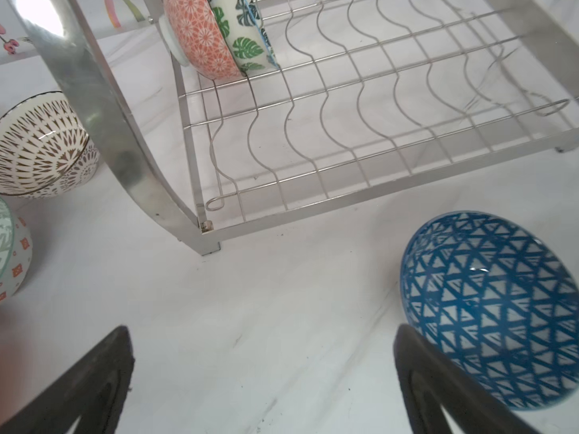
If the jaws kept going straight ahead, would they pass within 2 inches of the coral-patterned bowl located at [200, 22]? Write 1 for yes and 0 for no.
0
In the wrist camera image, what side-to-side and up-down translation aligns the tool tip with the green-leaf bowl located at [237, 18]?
0.8 inches left; 4.2 inches up
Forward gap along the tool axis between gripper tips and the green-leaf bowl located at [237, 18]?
approximately 8.1 inches
